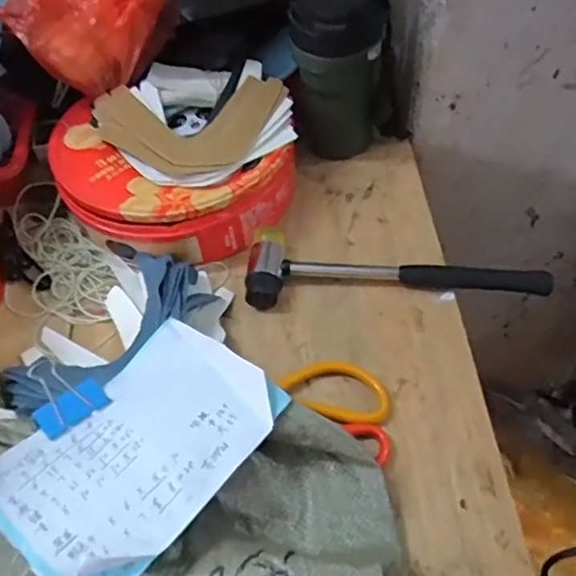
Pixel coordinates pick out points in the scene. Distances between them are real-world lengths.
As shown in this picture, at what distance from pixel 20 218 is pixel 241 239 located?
0.244 meters

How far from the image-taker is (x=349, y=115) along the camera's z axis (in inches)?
24.90

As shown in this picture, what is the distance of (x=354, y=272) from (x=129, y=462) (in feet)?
0.870

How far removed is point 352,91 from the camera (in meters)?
0.605

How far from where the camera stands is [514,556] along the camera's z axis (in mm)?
429

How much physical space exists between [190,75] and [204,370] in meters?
0.331

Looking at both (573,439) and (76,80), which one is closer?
(76,80)

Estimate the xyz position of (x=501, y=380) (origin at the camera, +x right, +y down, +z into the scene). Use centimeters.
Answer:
(42.3, 18.3, 120.2)

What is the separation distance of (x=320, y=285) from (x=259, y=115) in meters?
0.176

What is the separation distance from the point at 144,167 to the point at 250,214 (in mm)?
110

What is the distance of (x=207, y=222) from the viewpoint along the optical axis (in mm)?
569

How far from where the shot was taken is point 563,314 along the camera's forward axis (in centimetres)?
102.7

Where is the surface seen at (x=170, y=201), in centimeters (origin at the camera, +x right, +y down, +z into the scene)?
(-10.8, -7.9, 55.8)

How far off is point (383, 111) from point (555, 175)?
244 millimetres

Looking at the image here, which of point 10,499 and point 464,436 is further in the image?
point 464,436

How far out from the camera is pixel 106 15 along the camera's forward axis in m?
0.621

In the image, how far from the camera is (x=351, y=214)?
63.2 centimetres

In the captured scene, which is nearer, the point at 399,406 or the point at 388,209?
the point at 399,406

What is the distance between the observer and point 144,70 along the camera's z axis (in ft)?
2.064

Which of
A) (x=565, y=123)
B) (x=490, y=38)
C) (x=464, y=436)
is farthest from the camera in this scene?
(x=565, y=123)

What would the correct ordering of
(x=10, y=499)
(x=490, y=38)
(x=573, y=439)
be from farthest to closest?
(x=573, y=439) → (x=490, y=38) → (x=10, y=499)

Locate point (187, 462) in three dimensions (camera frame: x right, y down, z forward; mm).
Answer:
(-70, 121, 420)

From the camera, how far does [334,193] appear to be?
2.139 feet
